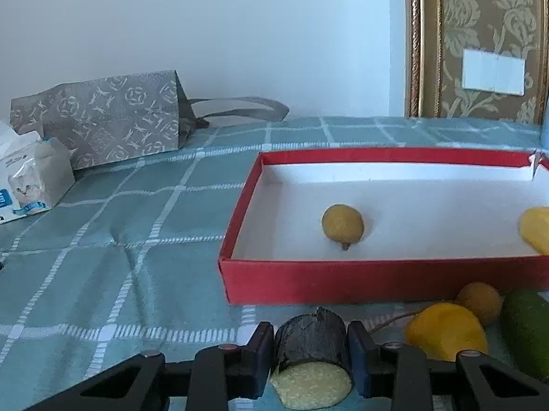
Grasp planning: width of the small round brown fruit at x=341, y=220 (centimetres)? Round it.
3 centimetres
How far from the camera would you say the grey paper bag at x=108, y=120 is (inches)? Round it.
17 inches
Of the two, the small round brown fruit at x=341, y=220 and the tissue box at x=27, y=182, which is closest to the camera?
The small round brown fruit
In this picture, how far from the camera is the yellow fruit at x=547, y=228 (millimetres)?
228 millimetres
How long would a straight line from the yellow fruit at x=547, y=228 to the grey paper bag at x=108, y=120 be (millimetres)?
543 millimetres
